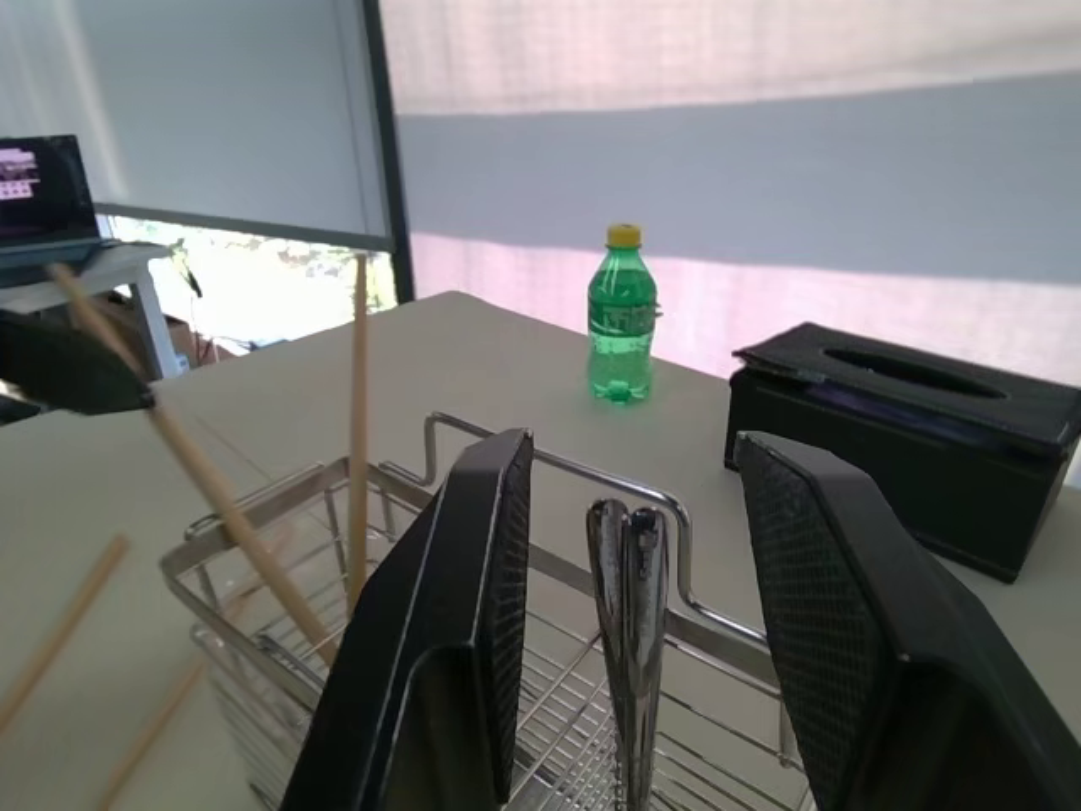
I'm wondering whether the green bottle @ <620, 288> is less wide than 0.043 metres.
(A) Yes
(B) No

(B)

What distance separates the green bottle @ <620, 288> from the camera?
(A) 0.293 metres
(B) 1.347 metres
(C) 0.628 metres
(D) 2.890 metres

(C)

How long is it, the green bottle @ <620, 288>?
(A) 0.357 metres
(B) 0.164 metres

(B)

